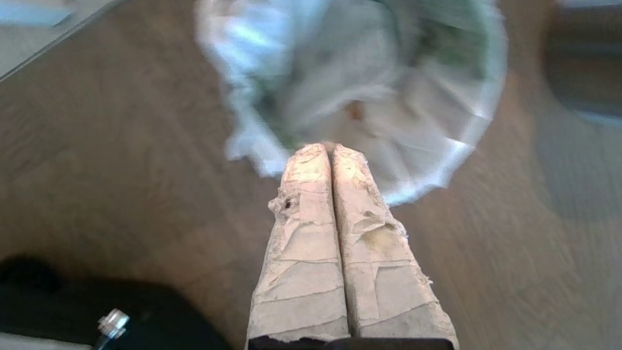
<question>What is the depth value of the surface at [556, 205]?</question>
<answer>approximately 64.3 centimeters</answer>
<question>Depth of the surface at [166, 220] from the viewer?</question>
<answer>approximately 65.9 centimeters</answer>
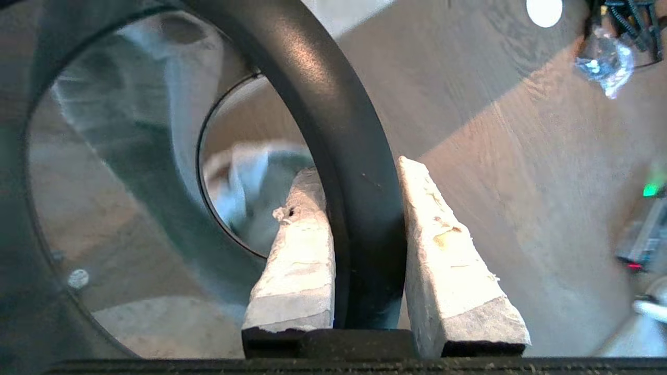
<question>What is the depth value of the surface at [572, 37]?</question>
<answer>approximately 96.9 centimeters</answer>
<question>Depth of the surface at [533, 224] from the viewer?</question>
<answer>approximately 93.5 centimeters</answer>
